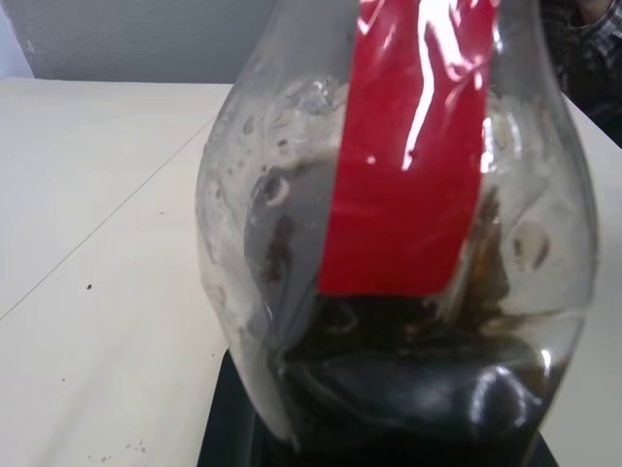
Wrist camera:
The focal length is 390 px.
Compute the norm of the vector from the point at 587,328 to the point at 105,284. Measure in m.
0.223 m.
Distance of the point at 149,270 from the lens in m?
0.209 m.
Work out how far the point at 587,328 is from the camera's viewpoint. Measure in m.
0.147 m.
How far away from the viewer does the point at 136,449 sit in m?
0.133 m.
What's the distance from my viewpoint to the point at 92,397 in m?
0.148 m.
